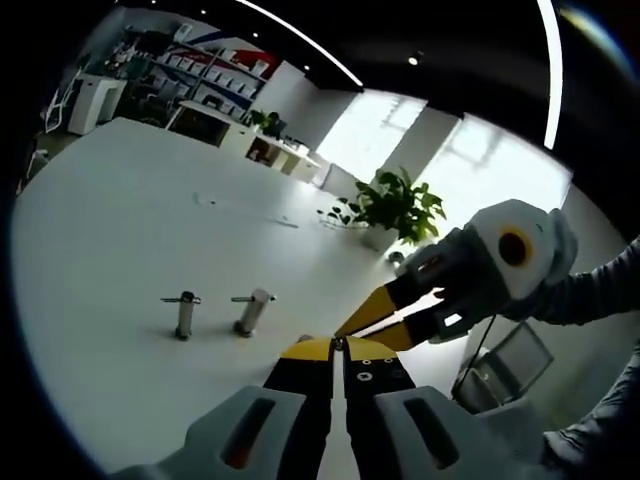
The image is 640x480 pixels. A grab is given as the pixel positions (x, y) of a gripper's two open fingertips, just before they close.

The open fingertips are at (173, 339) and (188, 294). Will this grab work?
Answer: Yes

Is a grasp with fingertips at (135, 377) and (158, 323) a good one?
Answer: No

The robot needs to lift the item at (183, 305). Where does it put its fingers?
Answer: [[168, 327], [198, 305]]

